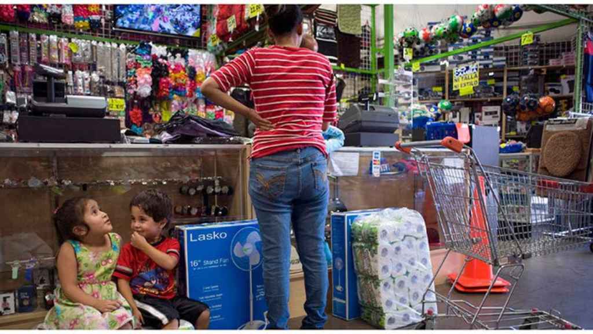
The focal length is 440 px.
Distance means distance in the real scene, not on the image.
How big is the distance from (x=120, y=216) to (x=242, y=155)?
2.88 feet

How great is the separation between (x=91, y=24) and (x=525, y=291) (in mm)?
4658

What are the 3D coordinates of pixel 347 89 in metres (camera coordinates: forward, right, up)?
(6.26, 0.72, 1.09)

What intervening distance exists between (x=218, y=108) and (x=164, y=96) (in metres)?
0.62

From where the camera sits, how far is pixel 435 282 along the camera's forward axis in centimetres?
330

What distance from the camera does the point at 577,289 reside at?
10.6ft

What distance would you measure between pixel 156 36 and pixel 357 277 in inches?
147

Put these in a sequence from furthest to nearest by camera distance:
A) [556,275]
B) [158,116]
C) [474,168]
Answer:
[158,116] > [556,275] > [474,168]

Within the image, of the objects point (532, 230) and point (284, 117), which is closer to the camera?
point (284, 117)

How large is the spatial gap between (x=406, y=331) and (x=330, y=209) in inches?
41.5

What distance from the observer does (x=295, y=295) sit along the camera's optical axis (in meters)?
2.63

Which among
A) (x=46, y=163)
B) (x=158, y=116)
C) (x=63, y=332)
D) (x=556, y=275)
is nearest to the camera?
(x=63, y=332)

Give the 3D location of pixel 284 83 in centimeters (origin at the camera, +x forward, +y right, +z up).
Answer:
(190, -5, 36)

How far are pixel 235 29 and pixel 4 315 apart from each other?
3211 mm

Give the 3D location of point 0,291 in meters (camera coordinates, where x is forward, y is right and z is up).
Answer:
(2.22, -1.48, -0.62)

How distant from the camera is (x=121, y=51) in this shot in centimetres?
464

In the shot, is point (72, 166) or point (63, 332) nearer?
point (63, 332)

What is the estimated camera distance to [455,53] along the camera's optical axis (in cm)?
770

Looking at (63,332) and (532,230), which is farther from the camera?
(532,230)

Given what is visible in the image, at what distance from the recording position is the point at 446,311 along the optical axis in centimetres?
265

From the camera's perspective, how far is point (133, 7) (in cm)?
478

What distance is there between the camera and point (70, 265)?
1.83 metres

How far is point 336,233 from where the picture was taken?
268 cm
